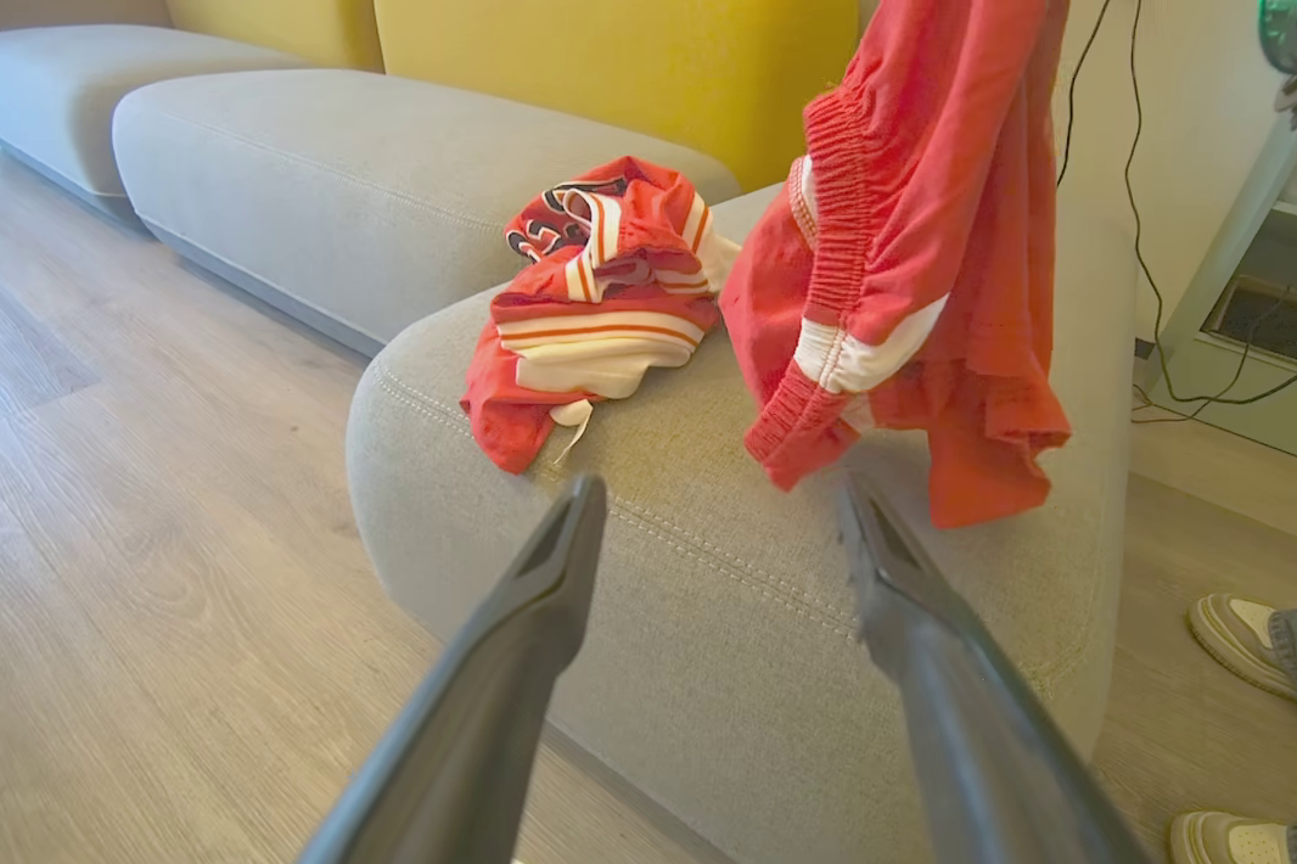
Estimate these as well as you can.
how wide the garment @ (605,312) is? Roughly is fine. Reply in plain English.
Edge to edge, the garment @ (605,312) spans 183mm.

Please report the distance between the lens and the fabric @ (275,174). Roughly is fine. Reply in plain English.
In this image, the depth of the fabric @ (275,174) is roughly 820mm.

how far between the fabric @ (275,174) and the garment @ (605,312)
Roughly is fine. Reply in plain English.
The garment @ (605,312) lies at a distance from the fabric @ (275,174) of about 786mm.

